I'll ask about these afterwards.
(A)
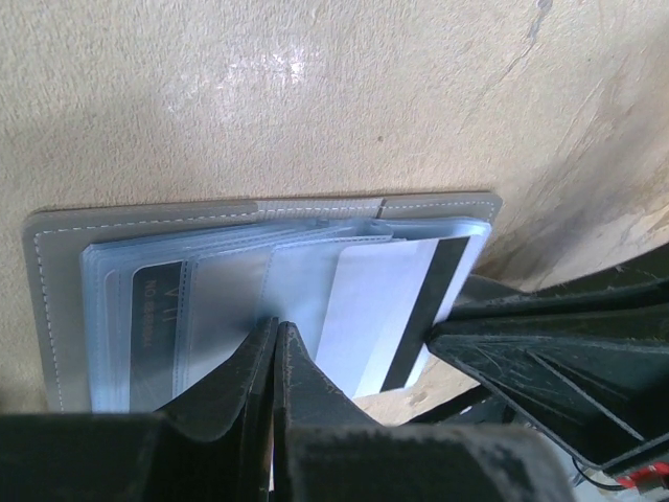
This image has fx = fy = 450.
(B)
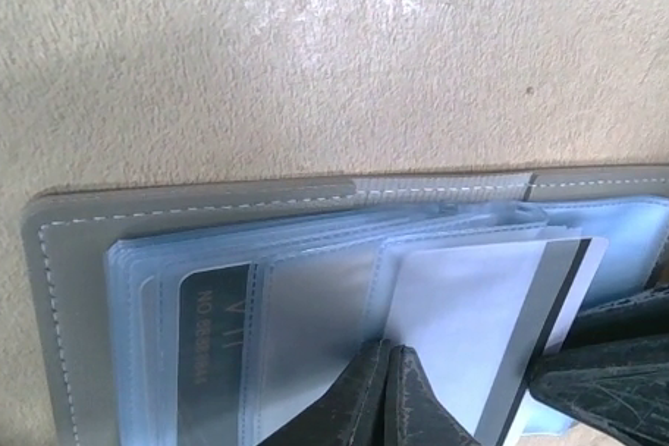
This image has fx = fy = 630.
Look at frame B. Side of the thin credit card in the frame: left.
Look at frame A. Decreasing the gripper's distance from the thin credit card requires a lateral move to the left.
